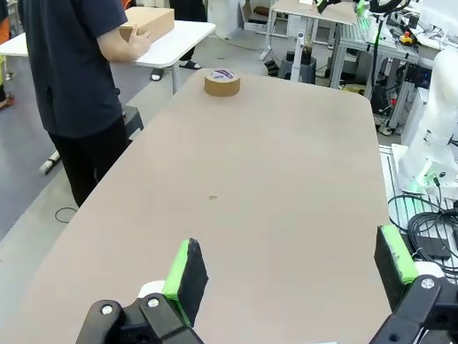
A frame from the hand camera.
Set the gripper width for the tape roll: how wide is it? (in centimetres) A rough figure will do.
Answer:
Best guess: 11 centimeters.
